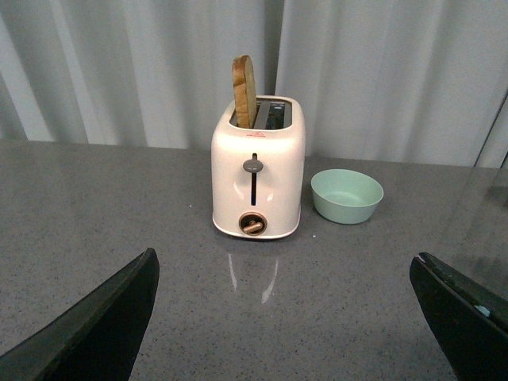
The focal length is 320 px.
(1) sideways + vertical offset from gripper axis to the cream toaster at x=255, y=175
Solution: left: 5 millimetres / down: 109 millimetres
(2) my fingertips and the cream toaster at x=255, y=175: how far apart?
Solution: approximately 302 millimetres
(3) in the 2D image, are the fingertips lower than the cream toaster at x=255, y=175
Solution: yes
